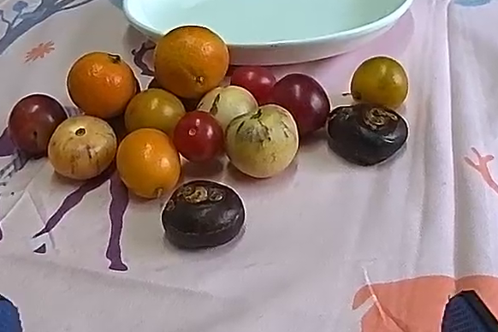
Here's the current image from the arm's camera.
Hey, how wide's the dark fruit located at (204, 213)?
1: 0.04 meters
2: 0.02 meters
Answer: 1
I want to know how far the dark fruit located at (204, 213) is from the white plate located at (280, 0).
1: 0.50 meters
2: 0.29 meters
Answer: 2
